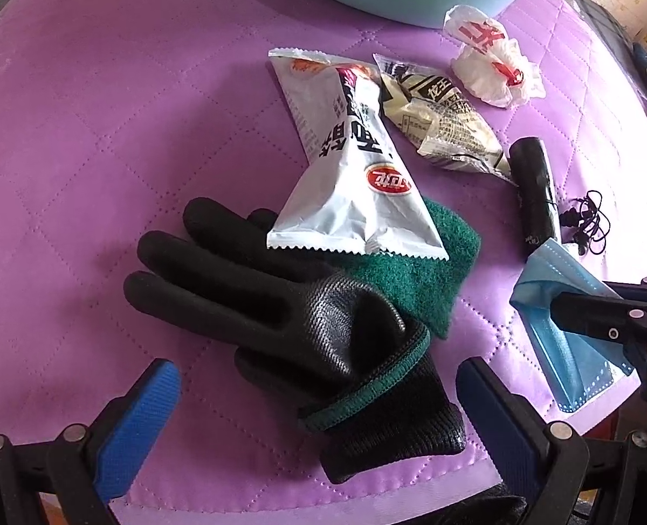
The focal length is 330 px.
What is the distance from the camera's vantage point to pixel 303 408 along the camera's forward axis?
0.110 metres

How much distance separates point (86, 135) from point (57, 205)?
45 mm

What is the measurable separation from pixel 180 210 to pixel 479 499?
0.224 m

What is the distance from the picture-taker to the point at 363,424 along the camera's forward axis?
0.102 meters

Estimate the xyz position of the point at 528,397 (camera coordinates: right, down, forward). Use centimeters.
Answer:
(12.0, 7.9, 15.6)

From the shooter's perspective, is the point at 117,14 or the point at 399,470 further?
the point at 117,14

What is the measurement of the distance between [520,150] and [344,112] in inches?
4.76

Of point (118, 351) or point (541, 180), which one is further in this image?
point (541, 180)

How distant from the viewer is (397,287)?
141mm

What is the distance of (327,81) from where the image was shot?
14.1 cm

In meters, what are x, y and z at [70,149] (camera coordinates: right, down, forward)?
(-0.145, -0.066, 0.142)

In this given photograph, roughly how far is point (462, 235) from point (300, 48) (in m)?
0.154

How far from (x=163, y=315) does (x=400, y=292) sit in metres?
0.098

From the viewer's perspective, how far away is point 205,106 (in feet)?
0.532

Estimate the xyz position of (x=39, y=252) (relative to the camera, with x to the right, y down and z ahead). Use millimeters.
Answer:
(-150, -6, 128)

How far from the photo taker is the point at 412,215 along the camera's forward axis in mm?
133

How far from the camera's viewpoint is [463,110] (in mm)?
162

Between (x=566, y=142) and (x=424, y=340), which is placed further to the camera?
(x=566, y=142)

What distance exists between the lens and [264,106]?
16.9 centimetres

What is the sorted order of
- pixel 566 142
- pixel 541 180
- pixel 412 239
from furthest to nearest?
pixel 566 142, pixel 541 180, pixel 412 239

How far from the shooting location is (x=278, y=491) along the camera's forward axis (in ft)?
0.417

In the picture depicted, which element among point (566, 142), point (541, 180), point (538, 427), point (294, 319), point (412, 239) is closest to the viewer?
point (538, 427)

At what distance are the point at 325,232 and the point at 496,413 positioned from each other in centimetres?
8.7
